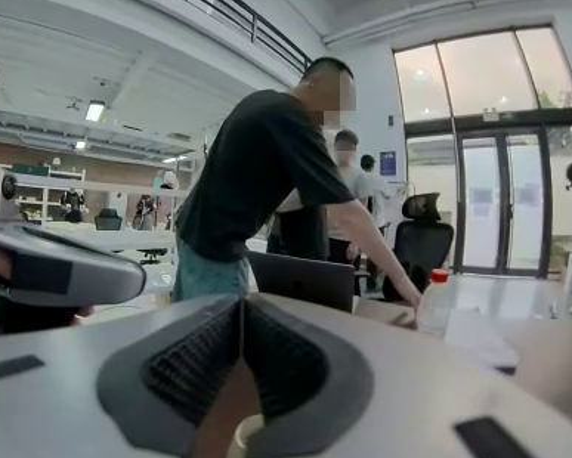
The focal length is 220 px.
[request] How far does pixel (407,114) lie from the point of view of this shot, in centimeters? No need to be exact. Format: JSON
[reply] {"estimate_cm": 350}
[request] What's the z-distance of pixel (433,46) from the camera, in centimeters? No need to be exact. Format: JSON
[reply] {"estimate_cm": 300}
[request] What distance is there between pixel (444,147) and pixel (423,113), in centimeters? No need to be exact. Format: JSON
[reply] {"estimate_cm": 69}
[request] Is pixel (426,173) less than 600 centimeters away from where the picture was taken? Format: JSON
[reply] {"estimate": true}
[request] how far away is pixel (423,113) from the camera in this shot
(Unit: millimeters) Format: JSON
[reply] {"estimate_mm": 3350}
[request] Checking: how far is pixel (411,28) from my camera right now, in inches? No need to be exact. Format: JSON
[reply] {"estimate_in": 114}
